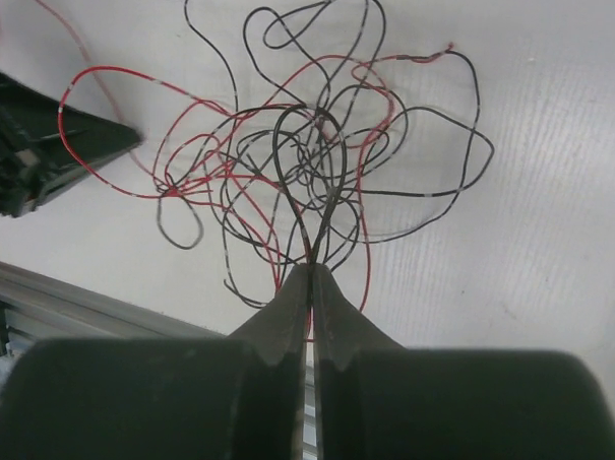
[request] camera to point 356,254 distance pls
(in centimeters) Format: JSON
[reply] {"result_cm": 27.6}
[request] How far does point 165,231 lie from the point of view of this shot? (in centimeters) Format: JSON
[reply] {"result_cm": 33.1}
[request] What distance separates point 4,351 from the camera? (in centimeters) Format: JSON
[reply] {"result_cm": 44.8}
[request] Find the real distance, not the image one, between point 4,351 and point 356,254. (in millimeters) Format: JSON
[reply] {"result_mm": 431}
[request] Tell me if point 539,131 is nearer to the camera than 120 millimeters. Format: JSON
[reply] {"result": false}
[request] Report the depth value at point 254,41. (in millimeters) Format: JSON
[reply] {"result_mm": 259}
